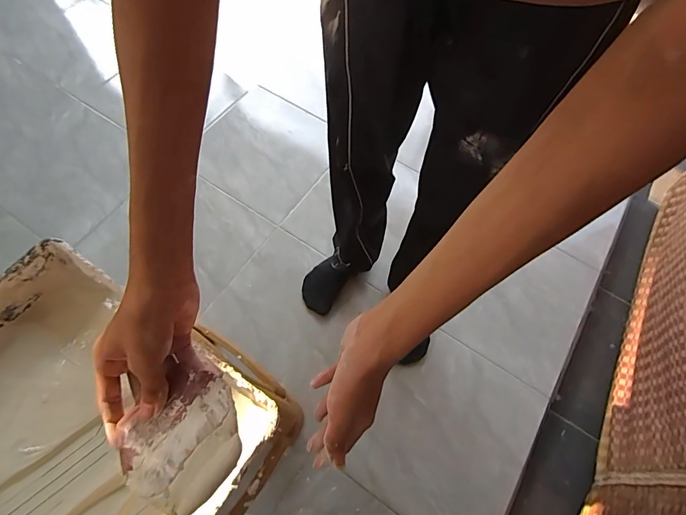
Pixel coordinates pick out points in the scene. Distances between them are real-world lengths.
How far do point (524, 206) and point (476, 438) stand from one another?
0.78 m

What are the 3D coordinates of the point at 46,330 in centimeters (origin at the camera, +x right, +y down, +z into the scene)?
(-37.1, 9.1, 47.6)

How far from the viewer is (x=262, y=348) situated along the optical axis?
0.94m

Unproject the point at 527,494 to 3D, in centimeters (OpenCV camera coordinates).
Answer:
(40.1, 51.8, 89.5)

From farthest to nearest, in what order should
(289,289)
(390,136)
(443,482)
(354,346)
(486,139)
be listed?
(289,289) → (443,482) → (390,136) → (486,139) → (354,346)

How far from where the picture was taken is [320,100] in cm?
181.2

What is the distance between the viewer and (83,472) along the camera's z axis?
0.41 metres

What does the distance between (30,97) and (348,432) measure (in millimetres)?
1430

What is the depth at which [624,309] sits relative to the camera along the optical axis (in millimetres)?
1098

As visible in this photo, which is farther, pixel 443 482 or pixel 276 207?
pixel 276 207

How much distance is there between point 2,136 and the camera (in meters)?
1.11

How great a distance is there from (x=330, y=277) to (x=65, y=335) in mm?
624

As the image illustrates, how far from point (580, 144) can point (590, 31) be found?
13.73 inches

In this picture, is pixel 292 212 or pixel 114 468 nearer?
pixel 114 468

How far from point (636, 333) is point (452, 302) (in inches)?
39.30

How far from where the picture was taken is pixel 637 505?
0.72 meters

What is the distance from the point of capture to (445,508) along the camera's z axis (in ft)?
2.68

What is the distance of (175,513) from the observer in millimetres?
278

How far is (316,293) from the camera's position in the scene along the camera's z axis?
1002mm

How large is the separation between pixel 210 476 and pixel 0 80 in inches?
58.18

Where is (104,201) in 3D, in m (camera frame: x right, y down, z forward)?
(-0.674, -0.158, 1.075)

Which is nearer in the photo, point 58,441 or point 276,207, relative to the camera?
point 58,441

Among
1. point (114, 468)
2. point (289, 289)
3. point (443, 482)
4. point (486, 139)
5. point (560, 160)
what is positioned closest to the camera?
point (560, 160)
